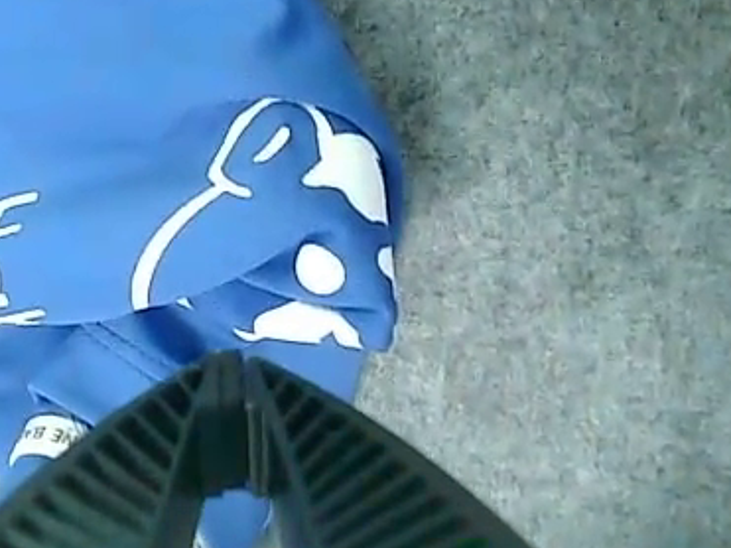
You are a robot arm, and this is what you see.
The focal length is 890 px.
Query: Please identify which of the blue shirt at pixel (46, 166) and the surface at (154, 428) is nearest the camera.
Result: The surface at (154, 428)
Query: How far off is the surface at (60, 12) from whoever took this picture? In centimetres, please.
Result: 19 cm
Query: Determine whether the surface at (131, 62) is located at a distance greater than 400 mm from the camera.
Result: No
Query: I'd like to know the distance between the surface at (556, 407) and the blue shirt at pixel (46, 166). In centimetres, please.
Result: 15 cm
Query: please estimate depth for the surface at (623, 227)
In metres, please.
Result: 0.24 m
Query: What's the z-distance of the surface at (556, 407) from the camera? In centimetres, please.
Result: 25 cm
